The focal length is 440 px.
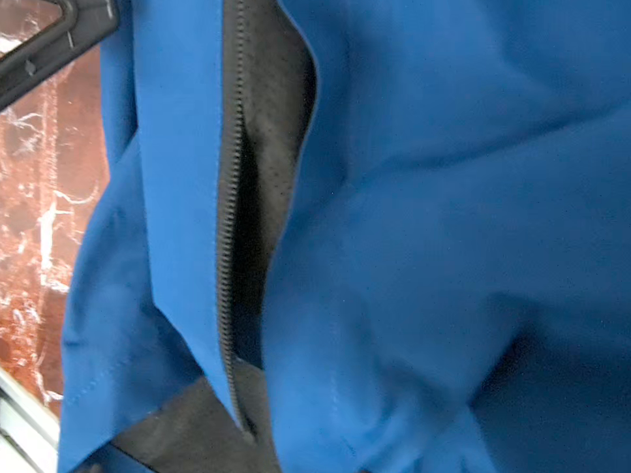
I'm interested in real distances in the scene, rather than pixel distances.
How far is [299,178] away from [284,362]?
0.06m

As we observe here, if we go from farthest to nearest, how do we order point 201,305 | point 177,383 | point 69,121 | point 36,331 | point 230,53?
point 36,331, point 69,121, point 177,383, point 201,305, point 230,53

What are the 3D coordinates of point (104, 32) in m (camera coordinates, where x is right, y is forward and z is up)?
(-0.065, 0.125, 0.059)

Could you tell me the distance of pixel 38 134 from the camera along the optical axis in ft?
0.86

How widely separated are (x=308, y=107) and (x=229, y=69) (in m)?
0.03

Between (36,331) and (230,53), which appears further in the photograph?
(36,331)

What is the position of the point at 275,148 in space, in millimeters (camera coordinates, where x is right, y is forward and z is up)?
(-13, 137, 25)

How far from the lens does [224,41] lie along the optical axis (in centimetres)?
12.1

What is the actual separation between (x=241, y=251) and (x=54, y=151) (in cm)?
18.4

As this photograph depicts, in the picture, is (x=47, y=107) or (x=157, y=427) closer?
(x=157, y=427)

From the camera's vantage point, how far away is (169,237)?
0.498ft

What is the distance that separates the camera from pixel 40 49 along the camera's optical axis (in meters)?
0.12

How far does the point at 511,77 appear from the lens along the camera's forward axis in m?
0.12

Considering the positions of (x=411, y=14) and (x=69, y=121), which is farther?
(x=69, y=121)

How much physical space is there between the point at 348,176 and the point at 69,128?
19.9 cm

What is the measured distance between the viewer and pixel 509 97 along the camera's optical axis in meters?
0.12

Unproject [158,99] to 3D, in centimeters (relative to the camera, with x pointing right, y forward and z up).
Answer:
(-5.4, 14.3, 4.4)

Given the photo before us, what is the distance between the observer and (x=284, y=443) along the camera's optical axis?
0.490ft

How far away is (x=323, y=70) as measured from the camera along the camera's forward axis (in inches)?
5.00

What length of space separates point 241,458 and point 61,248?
17.2cm

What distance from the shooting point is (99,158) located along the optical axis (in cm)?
24.0

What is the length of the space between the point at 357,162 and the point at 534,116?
45 mm

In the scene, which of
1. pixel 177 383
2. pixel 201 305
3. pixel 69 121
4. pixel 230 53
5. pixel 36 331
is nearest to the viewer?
pixel 230 53
